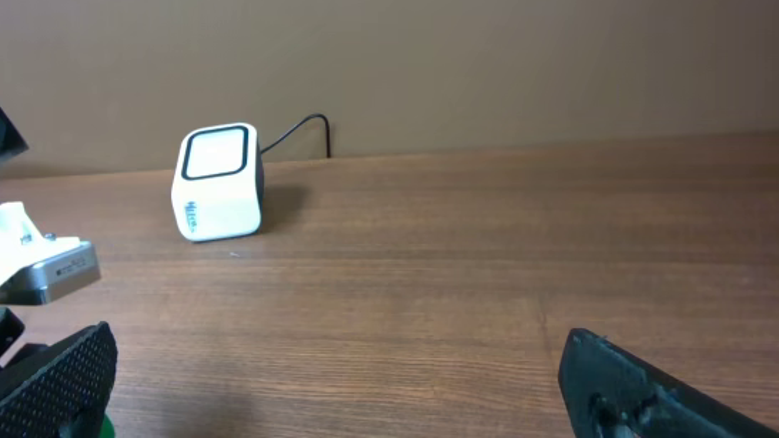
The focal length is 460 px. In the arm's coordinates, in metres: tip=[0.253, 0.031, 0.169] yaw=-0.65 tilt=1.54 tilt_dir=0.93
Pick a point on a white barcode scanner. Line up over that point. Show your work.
White barcode scanner: pixel (217, 187)
Spot straight below the gripper: below the picture
Error right in the picture ≈ -0.146 m
Error up in the picture ≈ 0.350 m
Picture right, in the arm's axes = (cos(yaw), sin(yaw)) = (cos(-0.65), sin(-0.65)) = (0.796, -0.605)
Picture up, in the arm's axes = (-sin(yaw), cos(yaw)) = (0.605, 0.796)
Move = error right * picture right + error up * picture up = -0.146 * (0.796, -0.605) + 0.350 * (0.605, 0.796) = (0.096, 0.367) m
Goal = tip + move = (0.253, 0.031) + (0.096, 0.367) = (0.349, 0.398) m
Length of the move = sqrt(0.096^2 + 0.367^2) = 0.379 m
Lined up already (within 0.02 m)? 0.379 >= 0.02, so no
